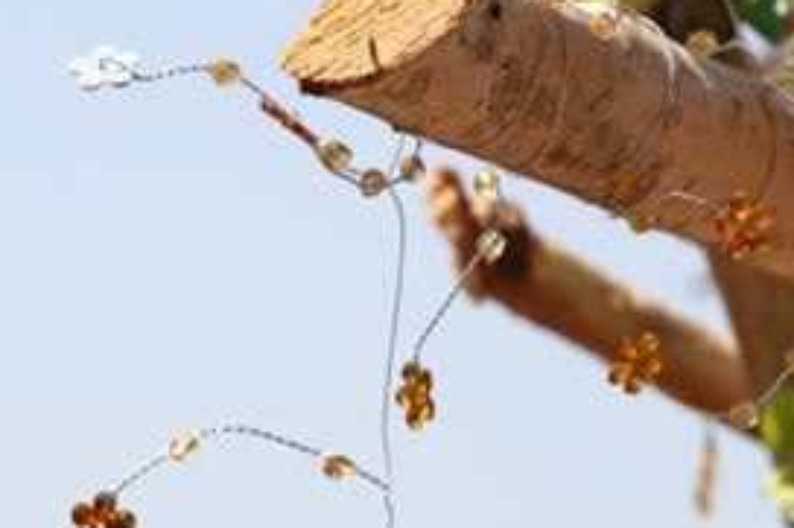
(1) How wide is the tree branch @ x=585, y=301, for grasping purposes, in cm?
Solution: 1.9 cm
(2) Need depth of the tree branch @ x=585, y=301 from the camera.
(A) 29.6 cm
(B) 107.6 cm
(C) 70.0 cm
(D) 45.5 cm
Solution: B
